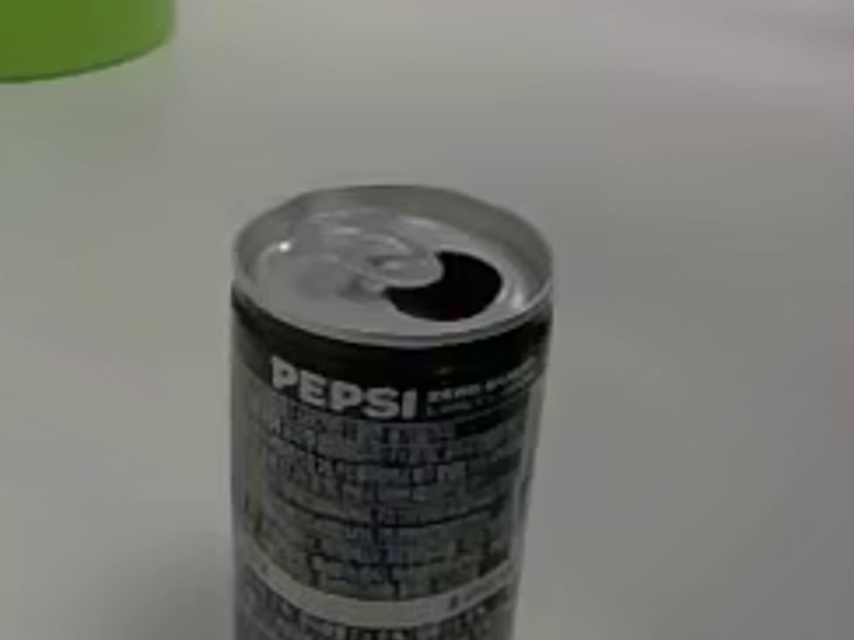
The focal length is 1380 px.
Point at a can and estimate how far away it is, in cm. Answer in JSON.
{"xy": [383, 389], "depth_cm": 20.6}
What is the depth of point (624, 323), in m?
0.41
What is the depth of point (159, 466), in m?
0.34
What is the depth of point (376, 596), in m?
0.23
